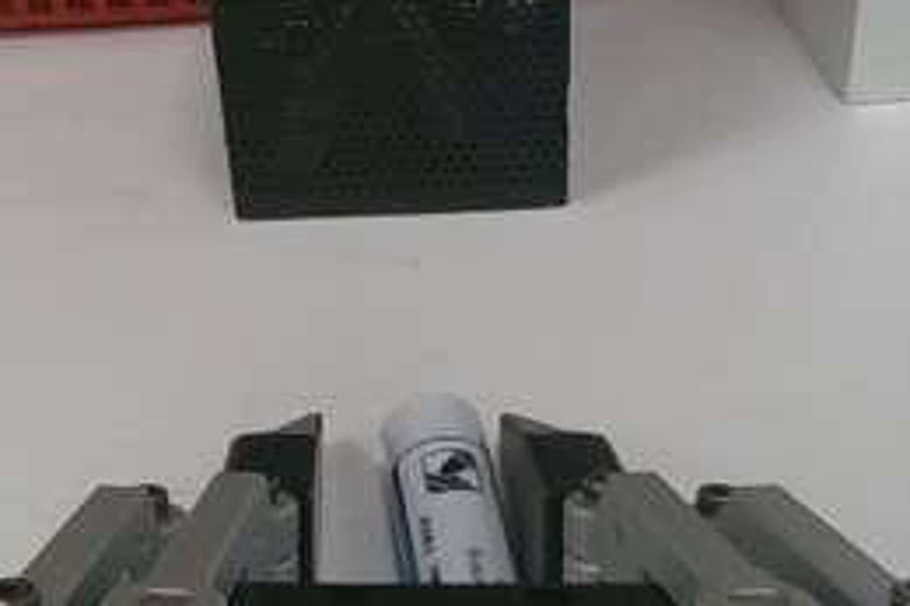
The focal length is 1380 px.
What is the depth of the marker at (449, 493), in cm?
20.3
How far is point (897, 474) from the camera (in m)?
0.219
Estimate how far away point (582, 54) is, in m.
0.355
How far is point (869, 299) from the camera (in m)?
0.258
